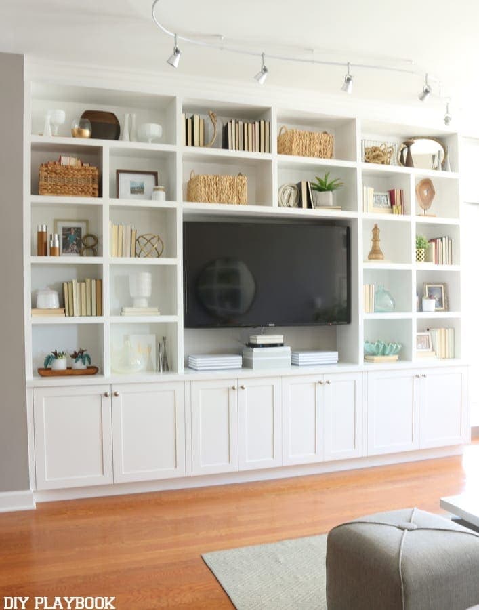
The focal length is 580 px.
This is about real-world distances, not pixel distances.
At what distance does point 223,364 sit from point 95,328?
944 mm

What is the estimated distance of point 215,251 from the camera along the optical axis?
4.23m

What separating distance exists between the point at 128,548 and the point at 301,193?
273cm

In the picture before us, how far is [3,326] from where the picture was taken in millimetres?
3541

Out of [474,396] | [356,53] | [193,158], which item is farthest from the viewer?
[474,396]

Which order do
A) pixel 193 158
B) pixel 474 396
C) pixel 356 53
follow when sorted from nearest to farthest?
pixel 356 53 < pixel 193 158 < pixel 474 396

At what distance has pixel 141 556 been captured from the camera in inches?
114

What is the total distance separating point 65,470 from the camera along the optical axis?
3686 mm

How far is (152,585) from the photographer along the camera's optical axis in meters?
2.61

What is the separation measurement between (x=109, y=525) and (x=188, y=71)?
2917 mm

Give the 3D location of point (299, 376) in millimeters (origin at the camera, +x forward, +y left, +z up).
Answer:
(4219, -433, -519)

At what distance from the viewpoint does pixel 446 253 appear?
194 inches

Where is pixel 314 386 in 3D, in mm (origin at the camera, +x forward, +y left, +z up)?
(4262, -552, -599)

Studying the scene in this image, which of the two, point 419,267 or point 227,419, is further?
point 419,267

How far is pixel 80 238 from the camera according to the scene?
13.3 feet

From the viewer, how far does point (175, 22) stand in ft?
10.4

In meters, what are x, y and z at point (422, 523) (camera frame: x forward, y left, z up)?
(2.30, -0.72, -0.87)

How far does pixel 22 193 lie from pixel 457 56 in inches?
113

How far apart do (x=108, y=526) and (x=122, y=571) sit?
603 mm

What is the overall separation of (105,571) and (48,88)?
2.97 metres

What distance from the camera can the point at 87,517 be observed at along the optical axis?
11.3 feet

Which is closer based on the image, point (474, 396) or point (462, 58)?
point (462, 58)
